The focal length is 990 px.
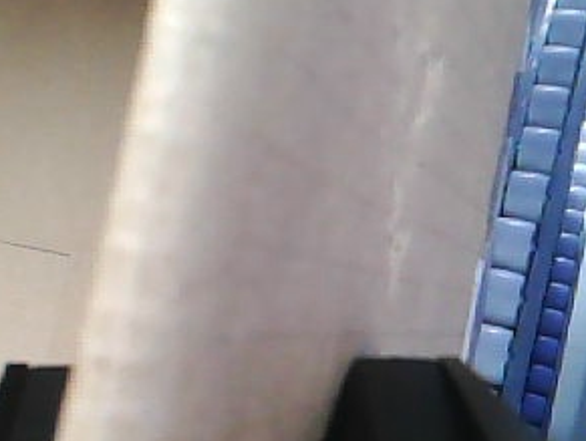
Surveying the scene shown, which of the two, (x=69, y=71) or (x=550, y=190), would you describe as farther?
(x=550, y=190)

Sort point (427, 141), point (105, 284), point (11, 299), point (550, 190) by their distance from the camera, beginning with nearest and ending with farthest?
1. point (105, 284)
2. point (427, 141)
3. point (11, 299)
4. point (550, 190)

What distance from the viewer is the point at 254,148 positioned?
0.250 feet

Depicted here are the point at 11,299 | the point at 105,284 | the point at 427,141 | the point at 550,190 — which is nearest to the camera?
the point at 105,284

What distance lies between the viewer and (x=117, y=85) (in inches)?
13.72

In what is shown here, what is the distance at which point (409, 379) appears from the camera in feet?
0.348

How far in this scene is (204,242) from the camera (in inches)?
2.80

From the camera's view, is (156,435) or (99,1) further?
(99,1)

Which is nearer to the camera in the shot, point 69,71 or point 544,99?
point 69,71

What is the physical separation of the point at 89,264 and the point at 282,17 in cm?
27.4

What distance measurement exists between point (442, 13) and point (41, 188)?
0.245 m

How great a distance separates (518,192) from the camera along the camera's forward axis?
2.074ft

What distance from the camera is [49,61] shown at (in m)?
0.357

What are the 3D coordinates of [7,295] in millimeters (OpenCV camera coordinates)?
(-102, 27, 351)

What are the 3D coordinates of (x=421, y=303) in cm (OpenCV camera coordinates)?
(2.0, 1.3, 15.4)

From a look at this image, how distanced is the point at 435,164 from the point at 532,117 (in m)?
0.536

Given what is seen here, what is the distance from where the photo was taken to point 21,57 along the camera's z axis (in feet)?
1.181

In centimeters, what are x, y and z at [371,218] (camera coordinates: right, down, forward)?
(0.9, 0.0, 11.6)

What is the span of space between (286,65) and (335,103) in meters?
0.015

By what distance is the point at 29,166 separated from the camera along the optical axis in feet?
1.165

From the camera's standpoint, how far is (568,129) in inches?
25.99
